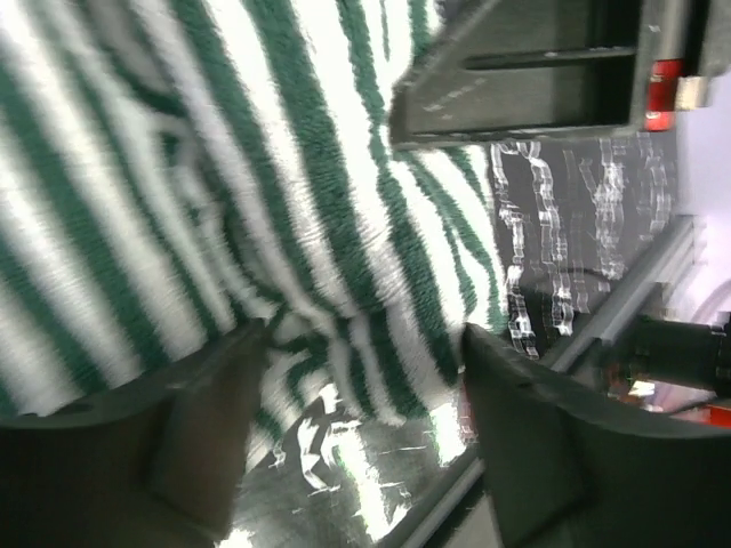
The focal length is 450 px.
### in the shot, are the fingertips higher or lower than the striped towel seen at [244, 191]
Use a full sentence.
The fingertips are lower in the shot.

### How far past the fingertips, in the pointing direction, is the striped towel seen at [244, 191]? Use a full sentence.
Looking down the gripper's axis, the fingertips are behind the striped towel by 0.4 inches.

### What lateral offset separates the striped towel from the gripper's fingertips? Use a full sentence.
Measured sideways from the fingers, the position of the striped towel is 1.2 inches to the left.

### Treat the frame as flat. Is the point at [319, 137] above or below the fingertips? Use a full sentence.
The point at [319, 137] appears above the fingertips in the frame.

